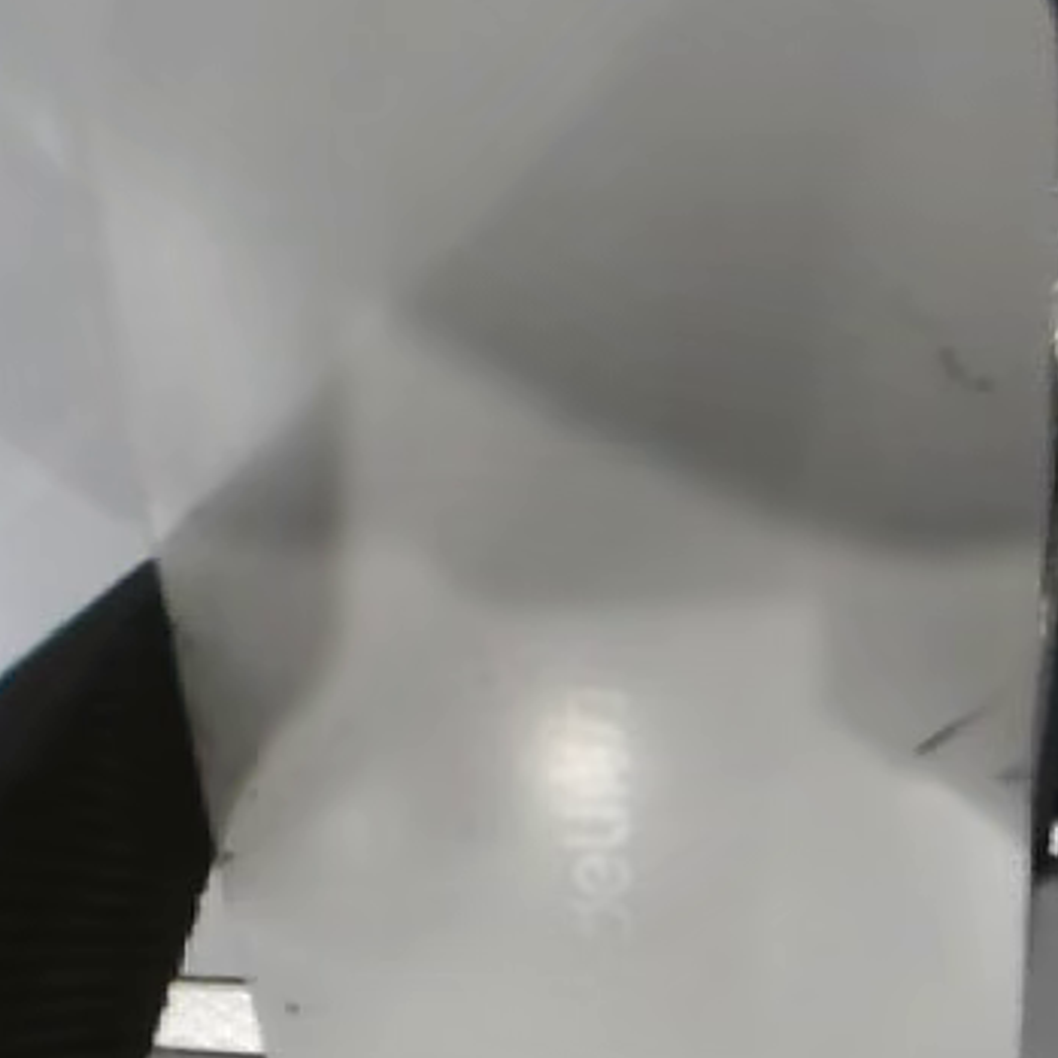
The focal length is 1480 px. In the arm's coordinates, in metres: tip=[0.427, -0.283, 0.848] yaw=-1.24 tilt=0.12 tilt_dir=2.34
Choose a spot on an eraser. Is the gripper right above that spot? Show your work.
Eraser: at (589, 486)
Going straight down, the gripper lands at: (638, 647)
Offset right in the picture ≈ -0.002 m
Offset up in the picture ≈ 0.023 m
Picture right, in the arm's axes = (cos(yaw), sin(yaw)) = (cos(-1.24), sin(-1.24)) = (0.325, -0.946)
Picture up, in the arm's axes = (-sin(yaw), cos(yaw)) = (0.946, 0.325)
Move = offset right · picture right + offset up · picture up = -0.002 · (0.325, -0.946) + 0.023 · (0.946, 0.325) = (0.021, 0.009) m
New position = tip + move = (0.427, -0.283) + (0.021, 0.009) = (0.448, -0.274) m
Distance to move = √(0.021² + 0.009²) = 0.023 m
Lined up (within 0.02 m)? 0.023 ≥ 0.02, so no
